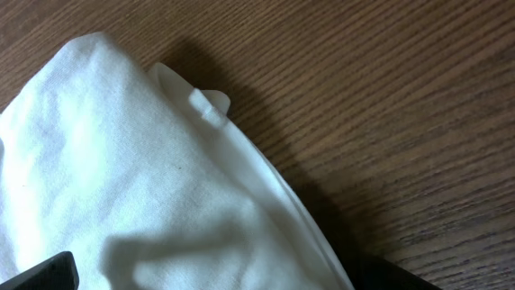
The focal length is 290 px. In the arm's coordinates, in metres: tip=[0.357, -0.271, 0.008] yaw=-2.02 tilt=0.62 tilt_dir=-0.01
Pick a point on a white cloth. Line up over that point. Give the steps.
White cloth: at (112, 172)
Going straight down, the gripper lands at: (224, 267)
Gap right in the picture ≈ -0.042 m
Gap up in the picture ≈ 0.031 m
Picture right, in the arm's axes = (cos(yaw), sin(yaw)) = (cos(-2.02), sin(-2.02)) = (-0.434, -0.901)
Picture up, in the arm's axes = (-sin(yaw), cos(yaw)) = (0.901, -0.434)
Move = gap right · picture right + gap up · picture up = -0.042 · (-0.434, -0.901) + 0.031 · (0.901, -0.434) = (0.046, 0.024) m
Target = tip + move = (0.357, -0.271) + (0.046, 0.024) = (0.403, -0.247) m
Length of the move = √(0.046² + 0.024²) = 0.052 m
Lined up before moving (within 0.02 m)? 0.052 ≥ 0.02, so no
